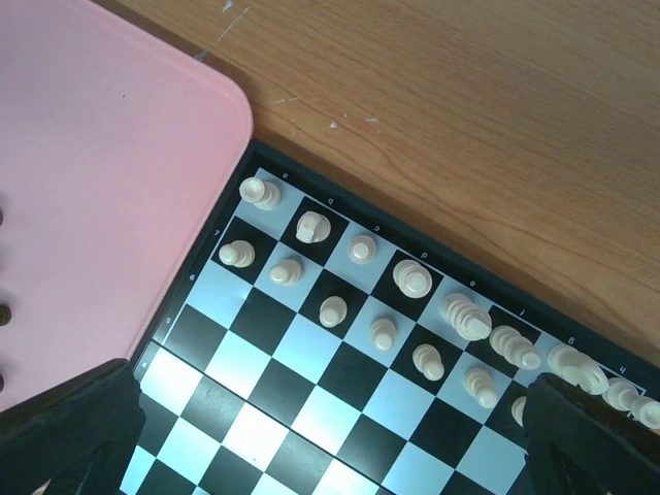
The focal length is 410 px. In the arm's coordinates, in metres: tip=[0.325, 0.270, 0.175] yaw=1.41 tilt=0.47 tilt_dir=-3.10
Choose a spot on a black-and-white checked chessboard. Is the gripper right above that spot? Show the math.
Black-and-white checked chessboard: pixel (266, 402)
Going straight down, the gripper lands at: (361, 306)
Error right in the picture ≈ -0.058 m
Error up in the picture ≈ -0.060 m
Picture right, in the arm's axes = (cos(yaw), sin(yaw)) = (cos(1.41), sin(1.41)) = (0.160, 0.987)
Picture up, in the arm's axes = (-sin(yaw), cos(yaw)) = (-0.987, 0.160)
Move = error right × picture right + error up × picture up = -0.058 × (0.160, 0.987) + (-0.060) × (-0.987, 0.160) = (0.050, -0.067) m
Target = tip + move = (0.325, 0.270) + (0.050, -0.067) = (0.375, 0.203) m
Length of the move = √(0.050² + (-0.067)²) = 0.084 m
Lined up (within 0.02 m)? 0.084 ≥ 0.02, so no
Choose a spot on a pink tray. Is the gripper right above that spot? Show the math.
Pink tray: pixel (125, 134)
Going straight down, the gripper lands at: (361, 306)
Error right in the picture ≈ -0.159 m
Error up in the picture ≈ 0.110 m
Picture right, in the arm's axes = (cos(yaw), sin(yaw)) = (cos(1.41), sin(1.41)) = (0.160, 0.987)
Picture up, in the arm's axes = (-sin(yaw), cos(yaw)) = (-0.987, 0.160)
Move = error right × picture right + error up × picture up = -0.159 × (0.160, 0.987) + 0.110 × (-0.987, 0.160) = (-0.134, -0.139) m
Target = tip + move = (0.325, 0.270) + (-0.134, -0.139) = (0.191, 0.131) m
Length of the move = √((-0.134)² + (-0.139)²) = 0.193 m
Lined up (within 0.02 m)? 0.193 ≥ 0.02, so no
